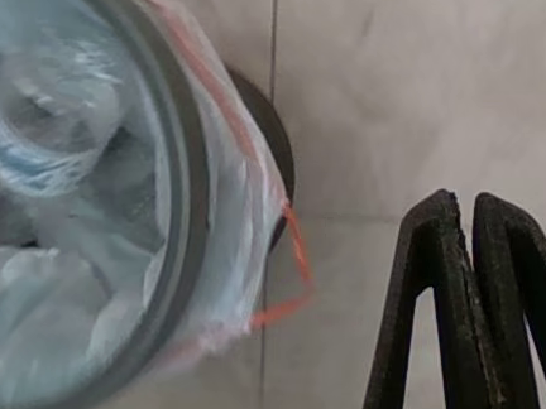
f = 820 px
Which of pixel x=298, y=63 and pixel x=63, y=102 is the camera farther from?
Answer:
Pixel x=298, y=63.
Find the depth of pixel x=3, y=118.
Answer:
44.2 cm.
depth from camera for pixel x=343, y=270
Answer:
65.1 cm.
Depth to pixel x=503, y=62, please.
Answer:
60.7 cm.
